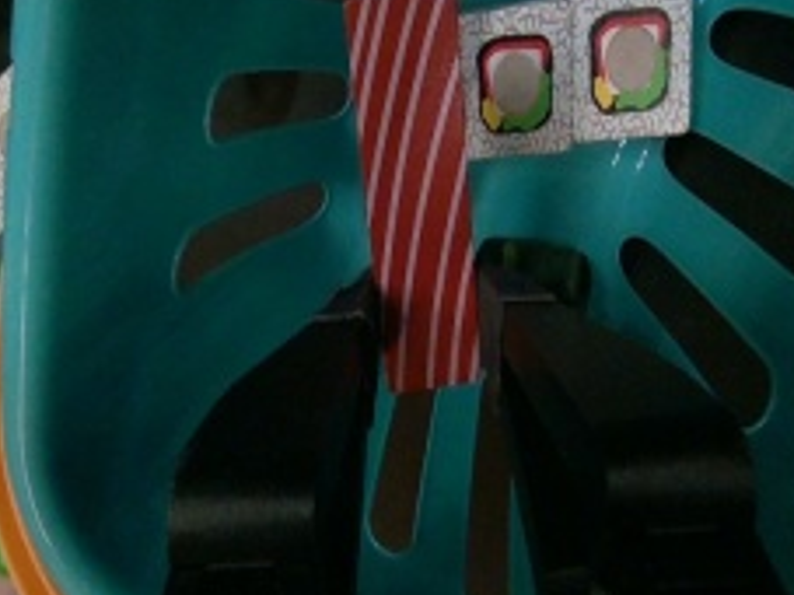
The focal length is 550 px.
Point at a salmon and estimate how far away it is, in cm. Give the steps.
Pixel: (417, 166)
Edge pixels: (365, 193), (466, 184)
Size in the image = sqrt((466 - 365)^2 + (193 - 184)^2) = 101 px
Physical size ≈ 2.3 cm
Depth = focal length * physical size / size in the image = 550 * 2.3 / 101 = 12.5 cm
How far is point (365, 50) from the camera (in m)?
0.121
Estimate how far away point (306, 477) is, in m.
0.072
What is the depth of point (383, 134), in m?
0.125
